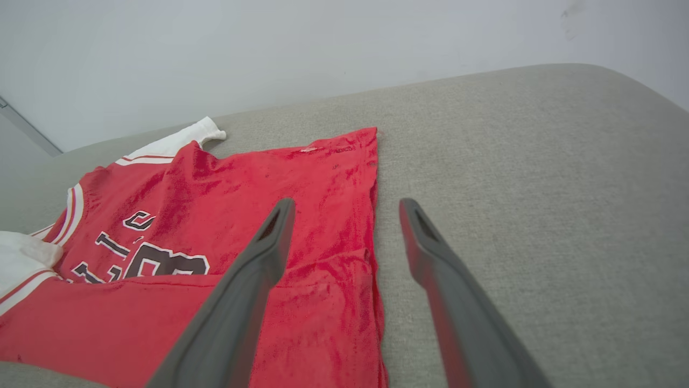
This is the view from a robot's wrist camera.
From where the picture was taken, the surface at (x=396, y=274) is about 184 millimeters away.
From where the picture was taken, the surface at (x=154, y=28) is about 527 millimeters away.
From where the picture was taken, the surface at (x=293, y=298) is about 182 millimeters away.
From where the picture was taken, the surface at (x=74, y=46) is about 562 millimeters away.
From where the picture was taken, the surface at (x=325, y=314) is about 170 millimeters away.
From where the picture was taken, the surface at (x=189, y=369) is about 51 millimeters away.
